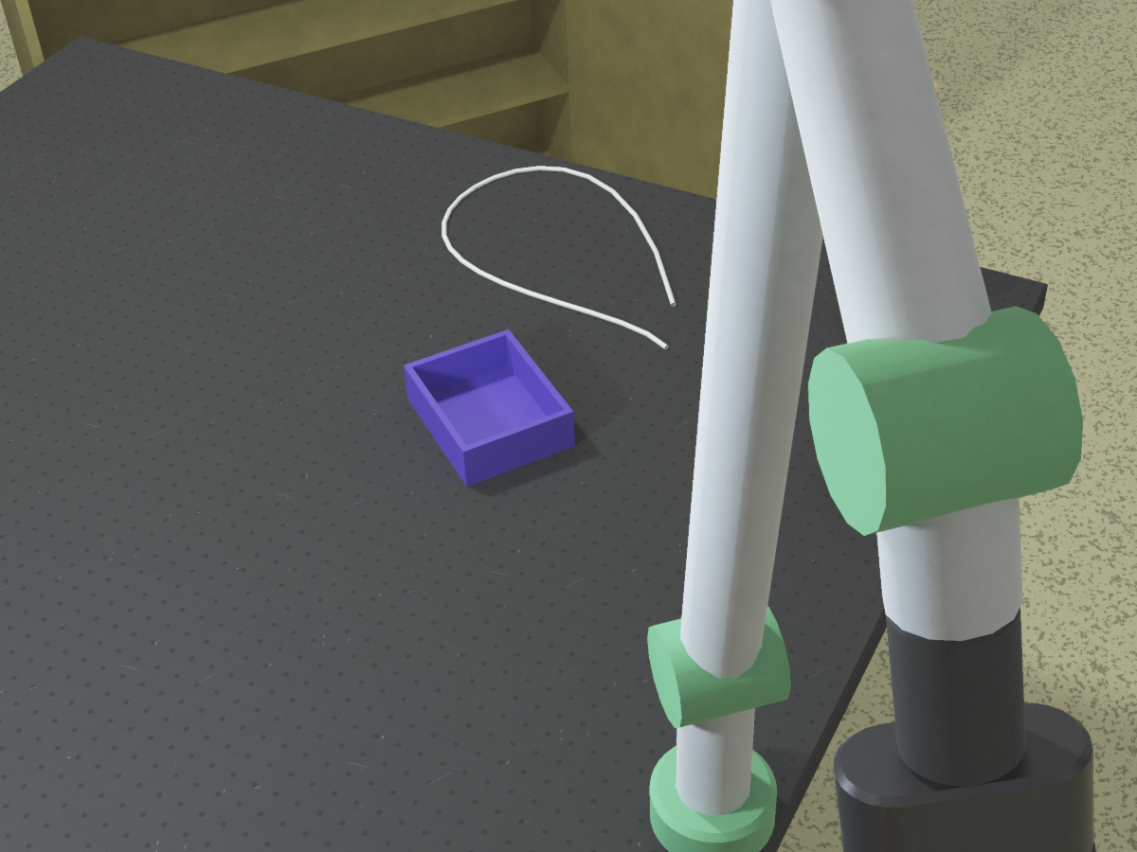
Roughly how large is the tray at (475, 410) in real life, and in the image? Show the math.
Physical size ≈ 10.3 cm
Opposite edges: (427, 428), (549, 383)
Apparent size = √((549 − 427)² + (428 − 383)²) = 130 px
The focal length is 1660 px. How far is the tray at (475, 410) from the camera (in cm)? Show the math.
Distance from the camera = focal length × physical size ÷ apparent size = 1660 × 10.3 ÷ 130 = 131.5 cm
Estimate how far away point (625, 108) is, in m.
2.867
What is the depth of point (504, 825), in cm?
105.0
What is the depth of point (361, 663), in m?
1.153
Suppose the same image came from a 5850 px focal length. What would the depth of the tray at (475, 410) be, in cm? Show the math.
Distance from the camera = focal length × physical size ÷ apparent size = 5850 × 10.3 ÷ 130 = 463.5 cm
